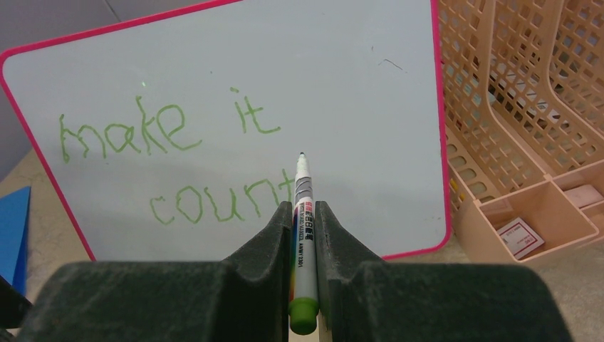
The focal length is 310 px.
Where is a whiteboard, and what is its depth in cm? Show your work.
Pixel: (342, 92)
Endpoints: (28, 132), (442, 127)
Apparent size = √((442 - 28)² + (132 - 127)²) = 414 px
True size ≈ 42.4 cm
Distance from the camera = focal length · true size / apparent size = 310 · 42.4 / 414 = 31.7 cm
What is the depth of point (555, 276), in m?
0.346
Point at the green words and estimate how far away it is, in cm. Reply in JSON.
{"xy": [172, 133], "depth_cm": 31.6}
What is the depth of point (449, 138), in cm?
46.4
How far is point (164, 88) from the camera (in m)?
0.301
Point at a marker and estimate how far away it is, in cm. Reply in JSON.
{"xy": [302, 228], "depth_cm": 12.1}
